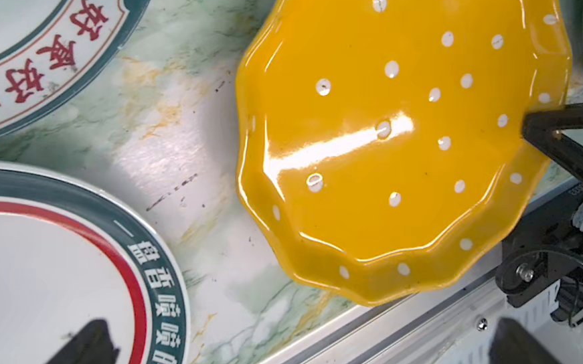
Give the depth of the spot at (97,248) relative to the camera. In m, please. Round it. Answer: 0.21
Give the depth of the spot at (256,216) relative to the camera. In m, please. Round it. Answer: 0.22
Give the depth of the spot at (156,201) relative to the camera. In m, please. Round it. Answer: 0.22
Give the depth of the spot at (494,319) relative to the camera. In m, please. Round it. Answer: 0.40
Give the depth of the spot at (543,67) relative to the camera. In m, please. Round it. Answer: 0.26
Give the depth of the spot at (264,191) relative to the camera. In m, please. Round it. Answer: 0.23
